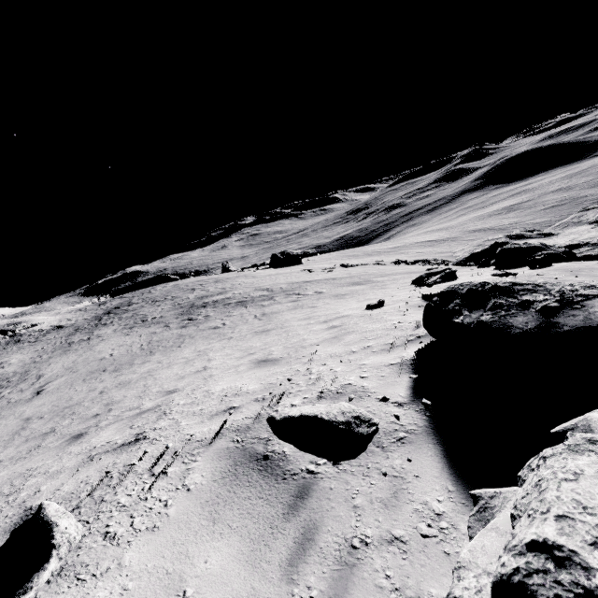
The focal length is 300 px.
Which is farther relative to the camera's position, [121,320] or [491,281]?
[121,320]

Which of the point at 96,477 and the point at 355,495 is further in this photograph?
the point at 96,477

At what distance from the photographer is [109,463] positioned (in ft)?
10.8

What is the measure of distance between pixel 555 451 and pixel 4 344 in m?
60.4

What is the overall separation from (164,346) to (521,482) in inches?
617

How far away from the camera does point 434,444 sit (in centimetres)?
213

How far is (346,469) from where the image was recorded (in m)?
2.13

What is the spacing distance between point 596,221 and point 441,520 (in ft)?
142

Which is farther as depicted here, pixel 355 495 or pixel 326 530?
pixel 355 495

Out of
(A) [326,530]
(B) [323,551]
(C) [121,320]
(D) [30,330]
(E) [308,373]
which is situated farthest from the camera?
(D) [30,330]

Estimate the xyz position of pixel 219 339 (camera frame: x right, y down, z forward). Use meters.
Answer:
(-3.34, 1.70, 12.51)

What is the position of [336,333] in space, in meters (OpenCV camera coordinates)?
(0.85, 0.76, 6.69)

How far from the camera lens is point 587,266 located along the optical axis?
7.68 m

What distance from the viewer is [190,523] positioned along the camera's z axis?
79.5 inches

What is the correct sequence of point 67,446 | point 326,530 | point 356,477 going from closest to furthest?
1. point 326,530
2. point 356,477
3. point 67,446

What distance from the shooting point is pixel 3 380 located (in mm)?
20484

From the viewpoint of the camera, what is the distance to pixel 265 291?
76.9 ft

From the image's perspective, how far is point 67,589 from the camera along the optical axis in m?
1.66

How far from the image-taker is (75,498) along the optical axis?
2.79 metres

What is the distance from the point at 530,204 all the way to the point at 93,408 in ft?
269

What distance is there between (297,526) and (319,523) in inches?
5.3

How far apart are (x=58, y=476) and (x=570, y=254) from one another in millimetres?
15308

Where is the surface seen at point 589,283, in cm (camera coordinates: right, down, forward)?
(256, -14, 264)
